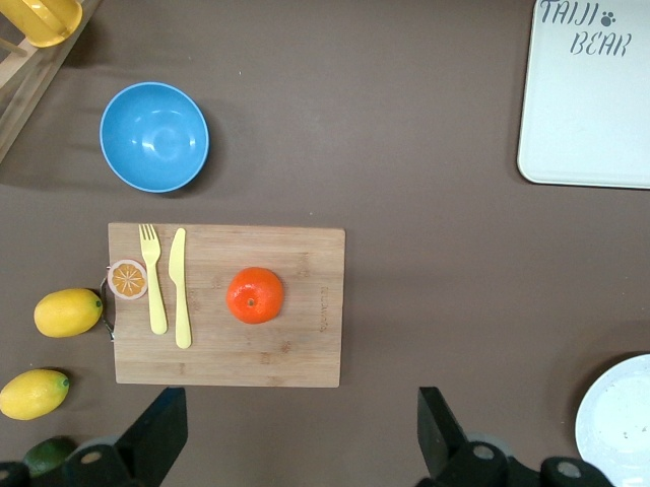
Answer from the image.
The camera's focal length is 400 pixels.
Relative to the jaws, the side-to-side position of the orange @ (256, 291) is 8 centimetres to the left.
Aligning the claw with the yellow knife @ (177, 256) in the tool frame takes 20 centimetres to the left and 2 centimetres up.
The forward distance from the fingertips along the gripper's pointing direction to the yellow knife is 39 centimetres.
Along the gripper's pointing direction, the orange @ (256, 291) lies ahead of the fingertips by 34 centimetres.
